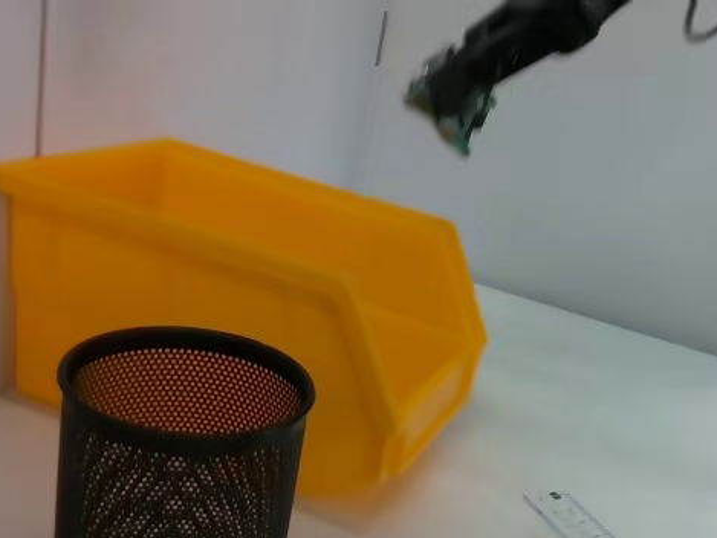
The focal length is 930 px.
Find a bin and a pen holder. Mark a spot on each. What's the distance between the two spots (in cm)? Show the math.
Bin: pixel (161, 233), depth: about 41.3 cm
Pen holder: pixel (184, 419), depth: about 35.9 cm
Offset in the image plane: about 8.4 cm
Depth offset = 41.3 - 35.9 = 5.4 cm
Straight-line distance = sqrt(offset in the image plane^2 + depth offset^2) = sqrt(8.4^2 + 5.4^2) = 10.0 cm
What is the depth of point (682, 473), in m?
0.564
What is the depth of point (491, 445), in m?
0.547
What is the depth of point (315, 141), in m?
0.748
